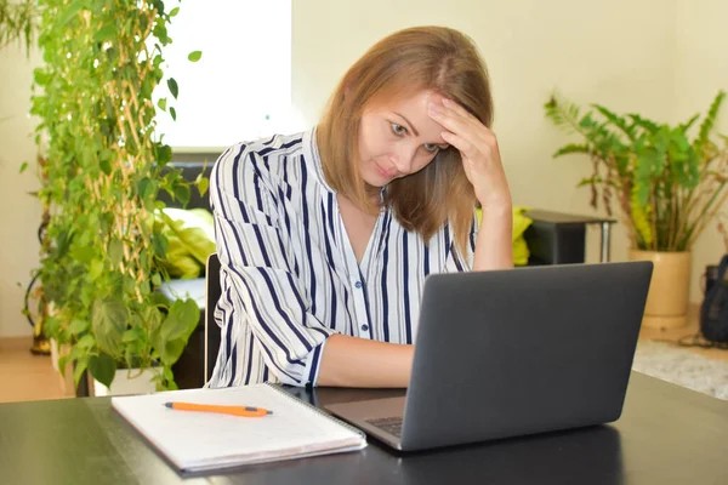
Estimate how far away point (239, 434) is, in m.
1.139
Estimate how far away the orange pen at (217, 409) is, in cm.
120.0
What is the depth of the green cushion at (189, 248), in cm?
422.3
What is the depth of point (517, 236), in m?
4.699
